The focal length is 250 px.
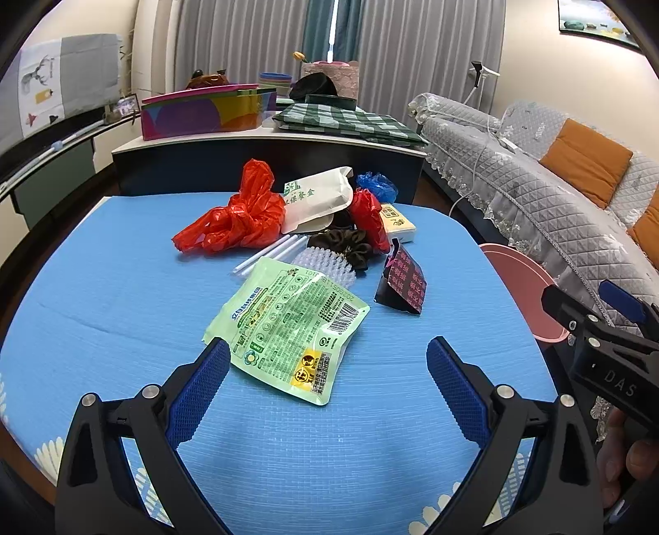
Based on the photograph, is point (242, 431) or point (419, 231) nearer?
point (242, 431)

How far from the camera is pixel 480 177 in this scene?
896 millimetres

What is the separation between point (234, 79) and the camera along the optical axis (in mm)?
1585

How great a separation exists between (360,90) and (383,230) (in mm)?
2080

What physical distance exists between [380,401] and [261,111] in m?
0.477

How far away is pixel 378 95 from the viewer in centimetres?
176.4

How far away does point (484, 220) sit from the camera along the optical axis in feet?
2.952

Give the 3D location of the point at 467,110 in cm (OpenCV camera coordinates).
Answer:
(99.7, -114.5, 137.4)

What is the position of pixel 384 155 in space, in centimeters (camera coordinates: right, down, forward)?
(8.8, -18.1, 37.2)

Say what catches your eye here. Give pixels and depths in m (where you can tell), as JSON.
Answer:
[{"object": "green printed pouch", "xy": [288, 325], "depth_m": 0.190}, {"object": "blue mat", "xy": [124, 296], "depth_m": 0.208}, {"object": "beige paper bag", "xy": [317, 198], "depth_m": 0.305}, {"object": "low cabinet", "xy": [268, 161]}, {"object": "blue plastic wad", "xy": [377, 185], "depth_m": 0.345}, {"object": "clear spiky brush", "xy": [325, 264]}]

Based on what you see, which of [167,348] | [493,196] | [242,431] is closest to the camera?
[242,431]

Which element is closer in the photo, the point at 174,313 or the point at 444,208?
the point at 174,313

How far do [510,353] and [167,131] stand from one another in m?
0.615

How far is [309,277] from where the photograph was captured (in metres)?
0.205

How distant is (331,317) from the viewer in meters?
0.203

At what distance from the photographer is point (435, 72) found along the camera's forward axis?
62.53 inches

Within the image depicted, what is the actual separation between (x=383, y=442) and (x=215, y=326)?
0.163 meters

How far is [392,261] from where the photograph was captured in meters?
0.247
